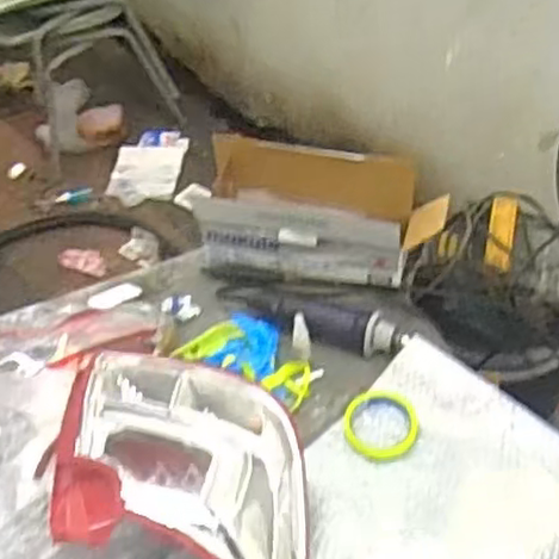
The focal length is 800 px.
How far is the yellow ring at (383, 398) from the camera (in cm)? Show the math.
Edges: (342, 426), (419, 426)
Physical span ≈ 10.2 cm
Span in pixels = 419 − 342 = 77 px
Distance from the camera = focal length × physical span ÷ span in pixels = 800 × 10.2 ÷ 77 = 106.0 cm
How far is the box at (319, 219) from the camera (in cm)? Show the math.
Edges: (192, 204), (416, 233)
Physical span ≈ 35.0 cm
Span in pixels = √((416 − 192)² + (233 − 204)²) = 226 px
Distance from the camera = focal length × physical span ÷ span in pixels = 800 × 35.0 ÷ 226 = 123.9 cm
